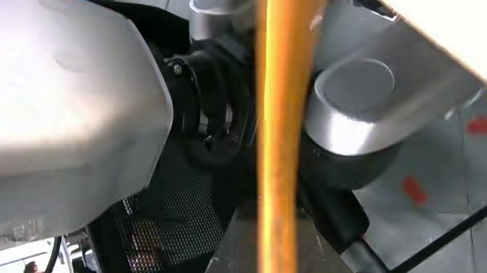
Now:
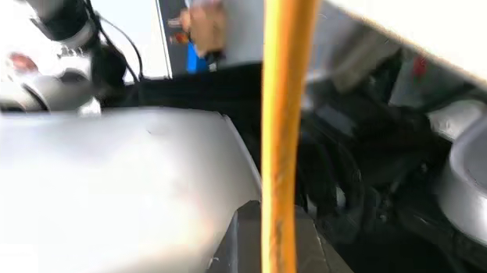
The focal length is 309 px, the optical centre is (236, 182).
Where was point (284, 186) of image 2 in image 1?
on the gripper
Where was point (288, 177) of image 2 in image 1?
on the gripper
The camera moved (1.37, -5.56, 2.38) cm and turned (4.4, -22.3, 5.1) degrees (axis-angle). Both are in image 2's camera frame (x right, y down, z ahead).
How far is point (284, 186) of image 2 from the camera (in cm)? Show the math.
Match in image 1: it moves with the camera, so can't triangulate
Depth by eye: about 6.0 cm
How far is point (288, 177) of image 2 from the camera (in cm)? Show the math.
Match in image 1: it moves with the camera, so can't triangulate
Depth by eye: about 5.9 cm
